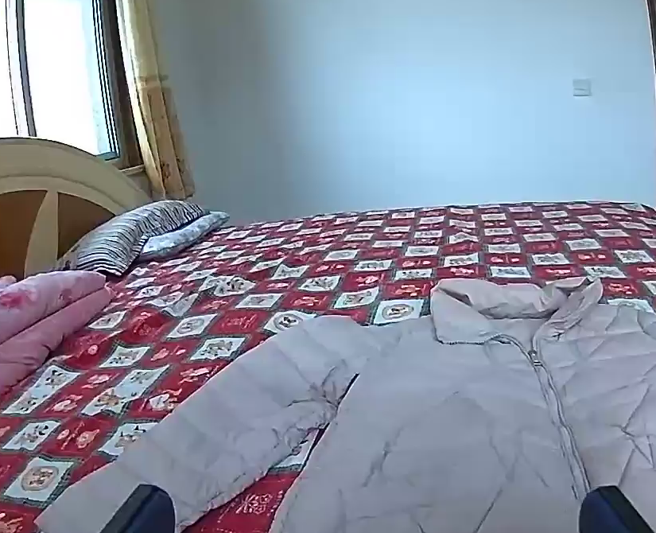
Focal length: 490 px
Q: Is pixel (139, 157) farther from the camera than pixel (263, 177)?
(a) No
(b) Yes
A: a
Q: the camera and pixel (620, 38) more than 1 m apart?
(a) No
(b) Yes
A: b
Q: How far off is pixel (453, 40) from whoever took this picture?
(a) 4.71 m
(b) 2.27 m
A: b
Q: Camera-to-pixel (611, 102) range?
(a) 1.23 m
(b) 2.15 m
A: b
